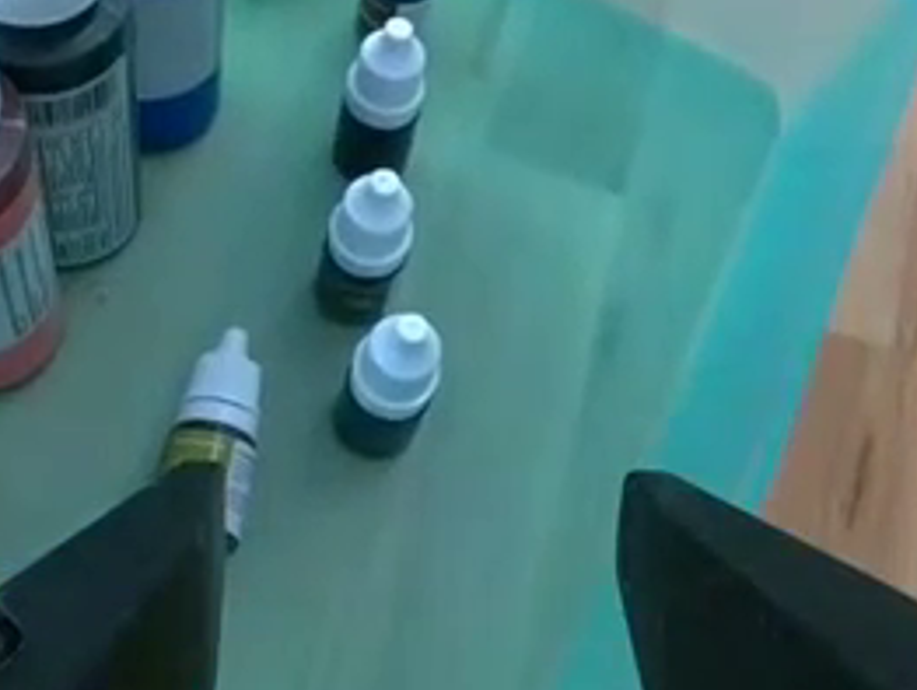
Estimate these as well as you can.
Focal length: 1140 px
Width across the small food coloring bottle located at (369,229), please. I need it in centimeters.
1.8cm
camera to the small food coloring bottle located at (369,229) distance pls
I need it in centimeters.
24.0cm
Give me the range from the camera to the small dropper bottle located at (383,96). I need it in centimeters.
25.7cm
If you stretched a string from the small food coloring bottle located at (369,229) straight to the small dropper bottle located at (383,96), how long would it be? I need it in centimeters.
3.6cm
